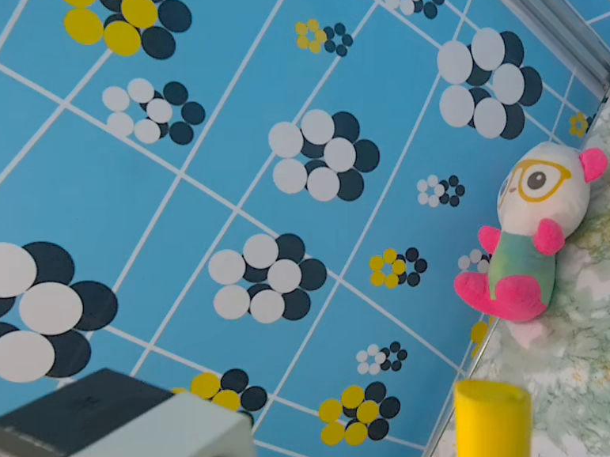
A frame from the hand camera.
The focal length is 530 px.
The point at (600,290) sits 45 cm from the camera.
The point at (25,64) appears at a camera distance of 57 cm.
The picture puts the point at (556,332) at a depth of 48 cm.
